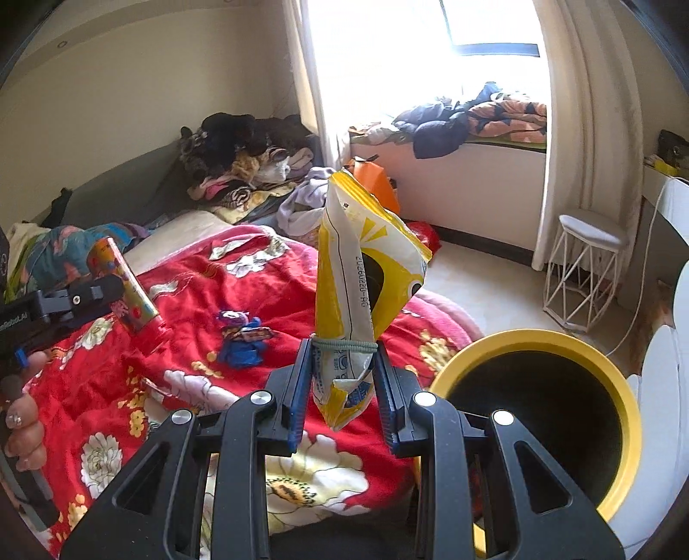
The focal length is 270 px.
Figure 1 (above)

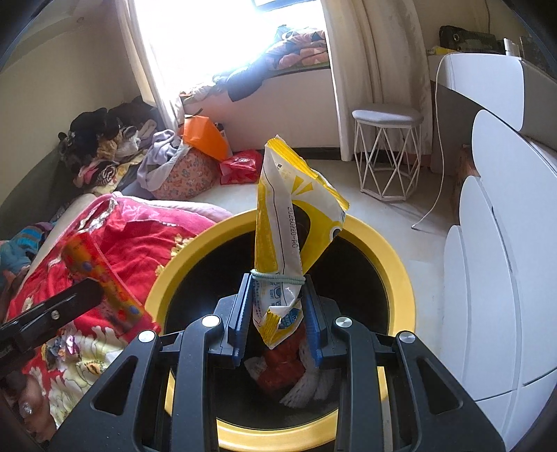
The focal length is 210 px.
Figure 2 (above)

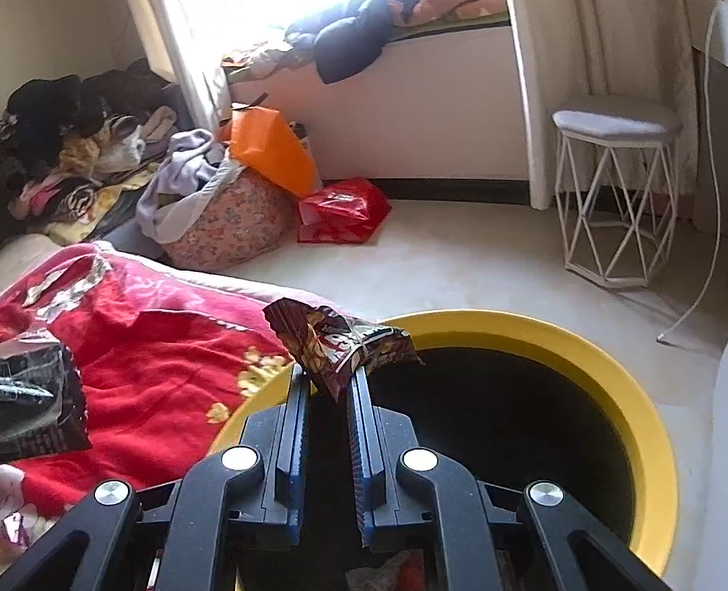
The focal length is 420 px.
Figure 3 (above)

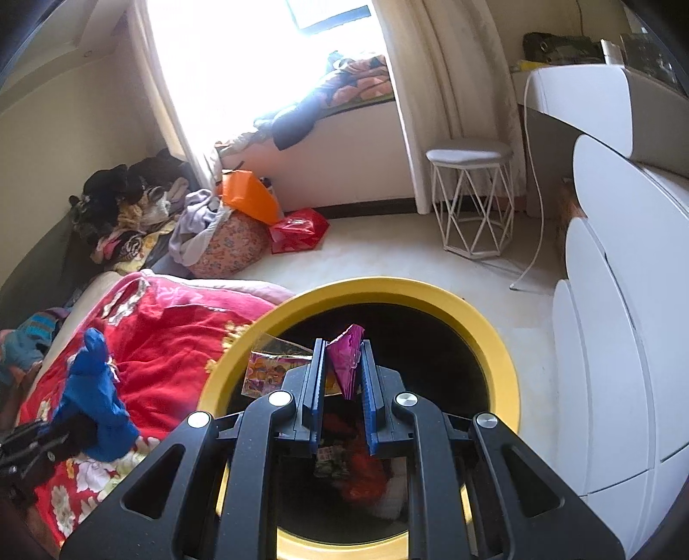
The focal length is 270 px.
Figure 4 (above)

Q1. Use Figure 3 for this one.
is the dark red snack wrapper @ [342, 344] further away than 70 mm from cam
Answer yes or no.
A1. Yes.

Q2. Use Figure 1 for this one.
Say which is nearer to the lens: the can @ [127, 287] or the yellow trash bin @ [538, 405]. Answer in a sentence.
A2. Looking at the can @ [127, 287] and the yellow trash bin @ [538, 405], the camera sits closer to the can.

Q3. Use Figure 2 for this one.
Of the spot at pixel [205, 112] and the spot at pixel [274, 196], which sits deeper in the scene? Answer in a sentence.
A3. Of the spot at pixel [205, 112] and the spot at pixel [274, 196], the camera is farther from the spot at pixel [205, 112].

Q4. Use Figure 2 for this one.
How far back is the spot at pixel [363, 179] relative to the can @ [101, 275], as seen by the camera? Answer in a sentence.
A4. Taking the can @ [101, 275] as the reference, the spot at pixel [363, 179] is farther away by 907 mm.

